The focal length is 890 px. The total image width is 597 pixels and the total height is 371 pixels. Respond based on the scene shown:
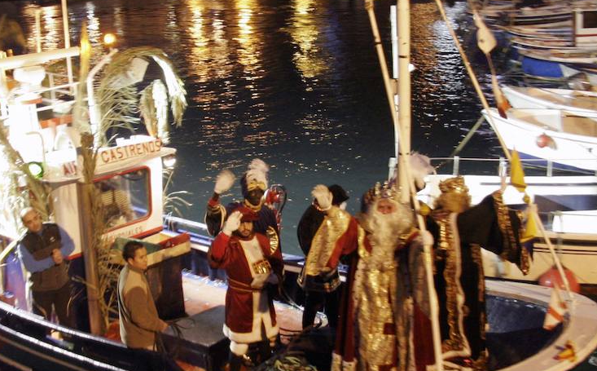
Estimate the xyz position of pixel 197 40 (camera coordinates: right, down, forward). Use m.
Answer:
(-4.19, -6.01, 36.72)

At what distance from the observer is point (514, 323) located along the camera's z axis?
7.71 meters

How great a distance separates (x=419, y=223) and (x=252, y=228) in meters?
1.85

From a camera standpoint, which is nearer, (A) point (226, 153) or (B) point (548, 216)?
(B) point (548, 216)

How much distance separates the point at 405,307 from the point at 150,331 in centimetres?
238

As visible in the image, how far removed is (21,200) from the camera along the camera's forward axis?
8984 millimetres

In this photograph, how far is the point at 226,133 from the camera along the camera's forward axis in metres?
21.5

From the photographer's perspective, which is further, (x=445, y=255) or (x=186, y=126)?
(x=186, y=126)

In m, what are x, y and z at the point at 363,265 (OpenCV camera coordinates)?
(0.46, 0.57, 6.38)

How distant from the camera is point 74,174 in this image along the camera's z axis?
28.7 ft

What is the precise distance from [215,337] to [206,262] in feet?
7.18

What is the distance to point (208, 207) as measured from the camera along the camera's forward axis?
7.69 m

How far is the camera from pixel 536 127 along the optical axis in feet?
49.9

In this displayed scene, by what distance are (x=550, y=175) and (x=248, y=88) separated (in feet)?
47.3

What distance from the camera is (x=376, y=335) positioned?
655cm

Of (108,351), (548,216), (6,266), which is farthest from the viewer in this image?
(548,216)

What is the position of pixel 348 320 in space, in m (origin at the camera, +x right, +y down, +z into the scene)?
(0.37, 1.01, 6.67)

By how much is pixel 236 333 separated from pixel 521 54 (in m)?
19.5

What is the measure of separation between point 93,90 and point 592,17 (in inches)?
735

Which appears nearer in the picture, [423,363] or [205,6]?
[423,363]

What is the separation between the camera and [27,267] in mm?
8355

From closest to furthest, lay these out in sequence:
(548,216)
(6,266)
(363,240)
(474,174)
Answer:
(363,240) → (6,266) → (548,216) → (474,174)

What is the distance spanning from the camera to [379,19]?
42.0m
